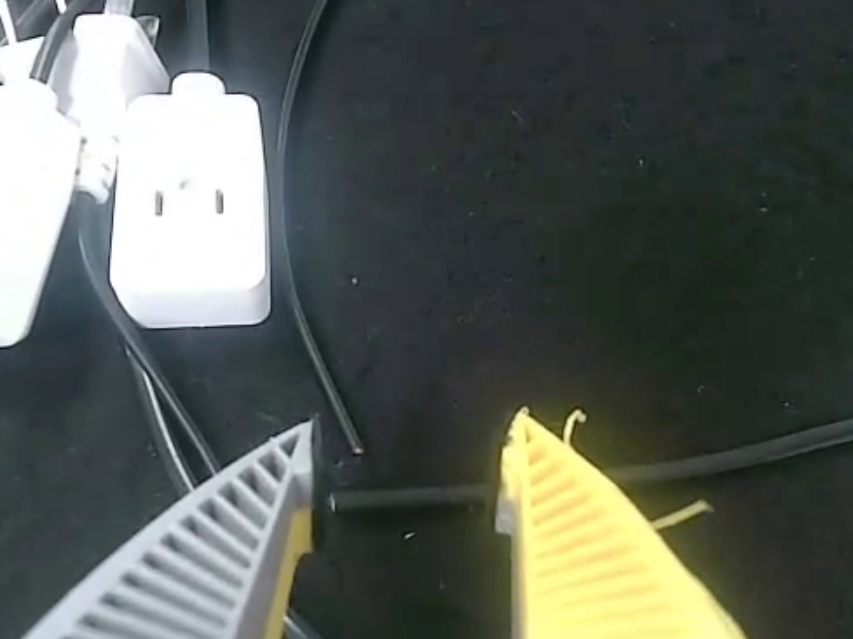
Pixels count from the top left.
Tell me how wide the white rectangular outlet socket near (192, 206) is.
Approx. 3.1 centimeters
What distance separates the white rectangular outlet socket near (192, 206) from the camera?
Approx. 16.3 centimeters
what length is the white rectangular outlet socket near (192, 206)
Approx. 5.8 centimeters
